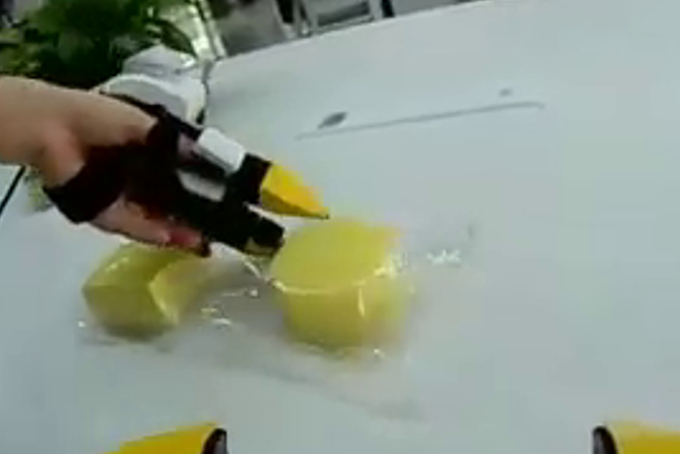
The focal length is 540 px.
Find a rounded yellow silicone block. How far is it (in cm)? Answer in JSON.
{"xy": [340, 281], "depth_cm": 29.5}
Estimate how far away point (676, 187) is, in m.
0.336
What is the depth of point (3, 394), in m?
0.328
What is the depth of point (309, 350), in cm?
30.3
